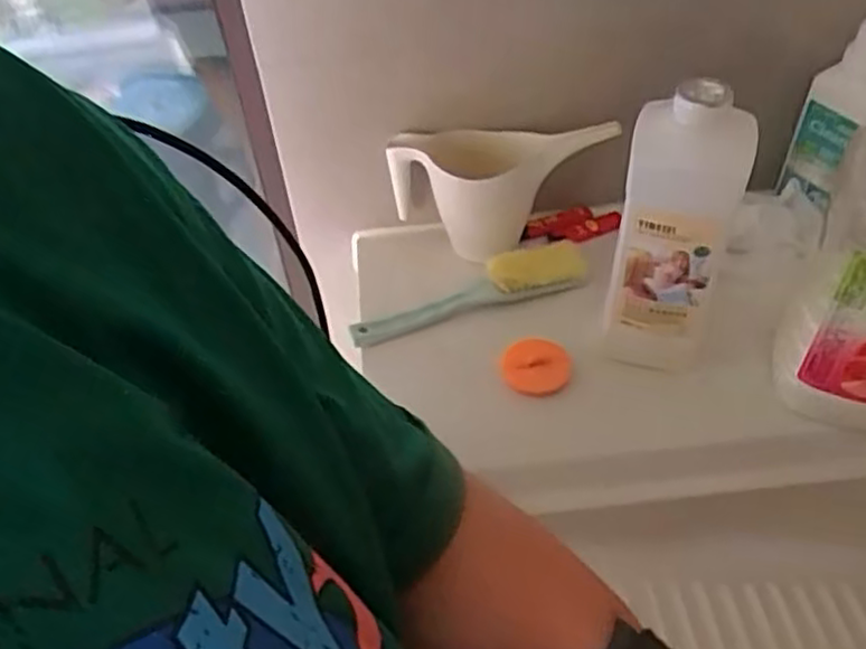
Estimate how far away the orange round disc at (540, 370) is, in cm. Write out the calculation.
Endpoints: (499, 366), (572, 366)
Physical size ≈ 5.9 cm
Apparent size = 572 − 499 = 73 px
Focal length ≈ 780 px
Distance from the camera = focal length × physical size ÷ apparent size = 780 × 5.9 ÷ 73 = 63.0 cm
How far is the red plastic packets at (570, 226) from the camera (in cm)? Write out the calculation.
Endpoints: (526, 223), (619, 225)
Physical size ≈ 9.0 cm
Apparent size = √((619 − 526)² + (225 − 223)²) = 93 px
Distance from the camera = focal length × physical size ÷ apparent size = 780 × 9.0 ÷ 93 = 75.5 cm
